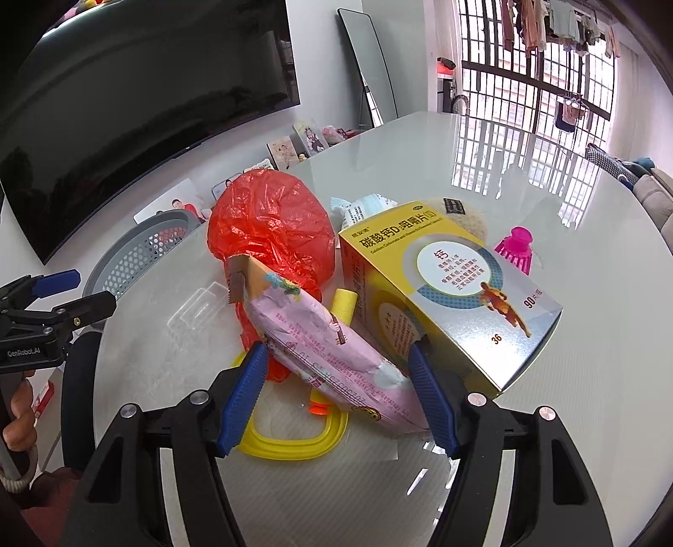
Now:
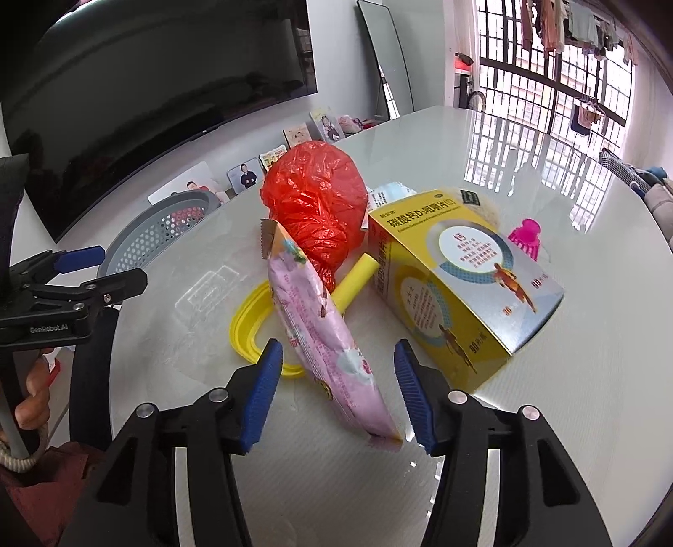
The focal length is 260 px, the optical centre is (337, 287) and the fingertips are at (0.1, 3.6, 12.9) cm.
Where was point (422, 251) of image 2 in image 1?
[397, 275]
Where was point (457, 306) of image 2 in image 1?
[438, 337]
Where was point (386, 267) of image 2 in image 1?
[362, 291]
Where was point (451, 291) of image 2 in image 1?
[430, 319]
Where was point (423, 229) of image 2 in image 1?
[399, 248]
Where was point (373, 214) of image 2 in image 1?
[344, 234]
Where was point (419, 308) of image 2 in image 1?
[398, 335]
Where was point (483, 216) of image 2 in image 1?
[468, 227]
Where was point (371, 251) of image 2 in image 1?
[345, 275]
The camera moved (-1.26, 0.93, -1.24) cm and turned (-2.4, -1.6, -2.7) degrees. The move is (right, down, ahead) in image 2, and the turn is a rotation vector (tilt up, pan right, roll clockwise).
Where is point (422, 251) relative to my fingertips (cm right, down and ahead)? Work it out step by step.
Same point in image 1: (397, 275)
Lens distortion: too large to triangulate
Depth ≈ 13.0 cm
Right of the camera ≈ 4.4 cm
Down from the camera ≈ -1.9 cm
Offset = (right, down, depth) − fingertips = (4.4, -1.9, 13.0) − (0.1, 3.6, 12.9) = (4.3, -5.5, 0.1) cm
Would closing now pinch that exact spot? no
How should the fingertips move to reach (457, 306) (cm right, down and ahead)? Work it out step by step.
Same point in image 1: (438, 337)
Lens distortion: small
With the camera's turn undone = (438, 337) rotated by (2.4, 1.6, 2.7) degrees = (443, 331)
Parallax in y = 331 − 306 = 25 px
Pixels from centre = 331 − 287 = 44 px
Depth = (focal length × move down − pixels from centre × move ahead) / parallax = (260 × 0.93 − 44 × (-1.24)) / 25 = (241.8 − (-54.56)) / 25 = 296.36 / 25 = 11.9 cm
Right of the camera ≈ 6.0 cm
Down from the camera ≈ 1.0 cm
Offset = (right, down, depth) − fingertips = (6.0, 1.0, 11.9) − (0.1, 3.6, 12.9) = (5.9, -2.6, -1.0) cm
Would closing now pinch that exact spot? no
